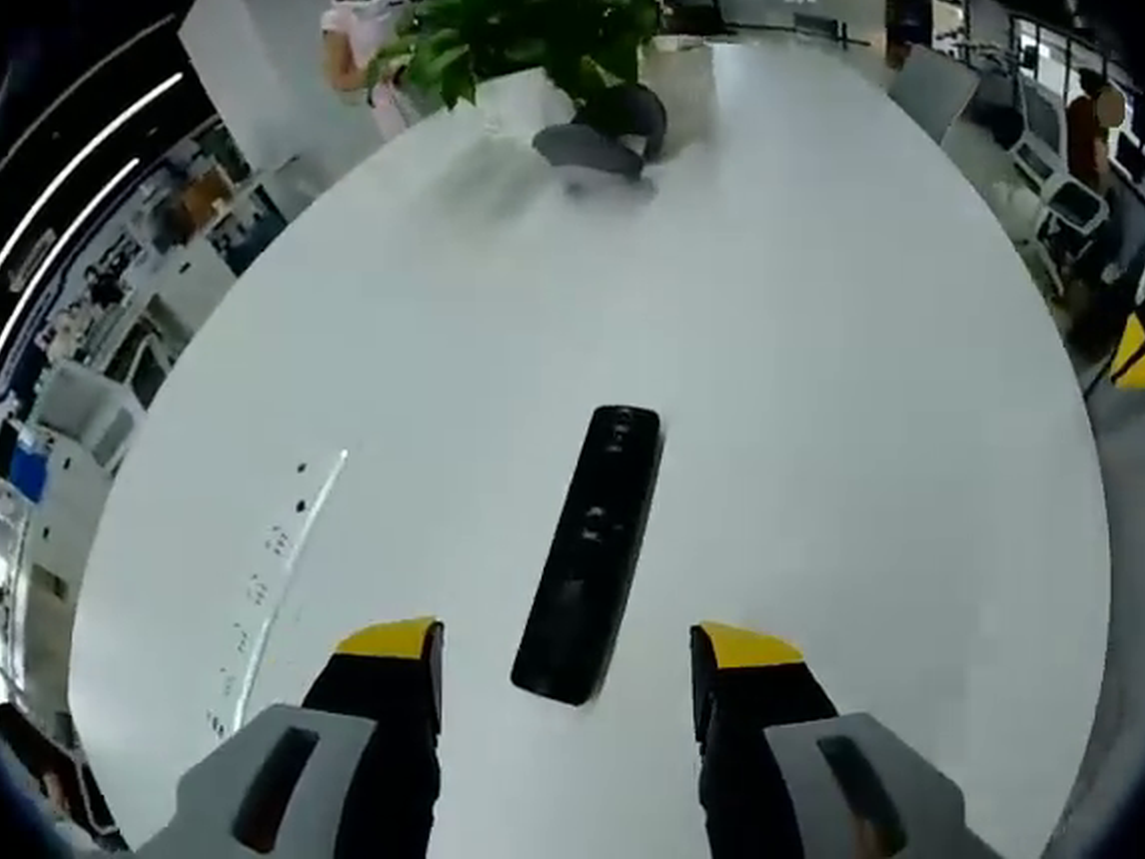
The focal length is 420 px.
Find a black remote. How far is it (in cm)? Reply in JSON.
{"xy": [576, 614], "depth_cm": 17.8}
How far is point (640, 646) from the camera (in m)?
0.17
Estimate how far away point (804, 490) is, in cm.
19.3
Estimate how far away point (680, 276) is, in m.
0.29
